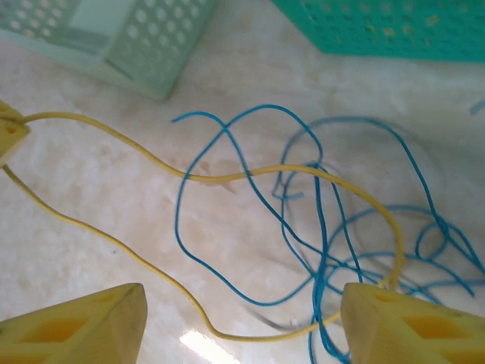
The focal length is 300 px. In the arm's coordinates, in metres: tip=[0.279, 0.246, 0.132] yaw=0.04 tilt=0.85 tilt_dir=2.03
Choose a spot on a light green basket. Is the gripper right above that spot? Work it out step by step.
Light green basket: at (135, 45)
Spot straight below the gripper: (320, 288)
Gap right in the picture ≈ -0.119 m
Gap up in the picture ≈ 0.188 m
Picture right, in the arm's axes = (cos(yaw), sin(yaw)) = (cos(0.04), sin(0.04)) = (0.999, 0.040)
Picture up, in the arm's axes = (-sin(yaw), cos(yaw)) = (-0.040, 0.999)
Move = gap right × picture right + gap up × picture up = -0.119 × (0.999, 0.040) + 0.188 × (-0.040, 0.999) = (-0.126, 0.183) m
New position = tip + move = (0.279, 0.246) + (-0.126, 0.183) = (0.153, 0.429) m
Length of the move = √((-0.126)² + 0.183²) = 0.222 m
Lined up (within 0.02 m)? 0.222 ≥ 0.02, so no
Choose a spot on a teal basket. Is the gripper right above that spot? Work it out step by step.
Teal basket: at (440, 29)
Spot straight below the gripper: (320, 288)
Gap right in the picture ≈ 0.085 m
Gap up in the picture ≈ 0.132 m
Picture right, in the arm's axes = (cos(yaw), sin(yaw)) = (cos(0.04), sin(0.04)) = (0.999, 0.040)
Picture up, in the arm's axes = (-sin(yaw), cos(yaw)) = (-0.040, 0.999)
Move = gap right × picture right + gap up × picture up = 0.085 × (0.999, 0.040) + 0.132 × (-0.040, 0.999) = (0.080, 0.135) m
New position = tip + move = (0.279, 0.246) + (0.080, 0.135) = (0.359, 0.381) m
Length of the move = √(0.080² + 0.135²) = 0.157 m
Lined up (within 0.02 m)? 0.157 ≥ 0.02, so no
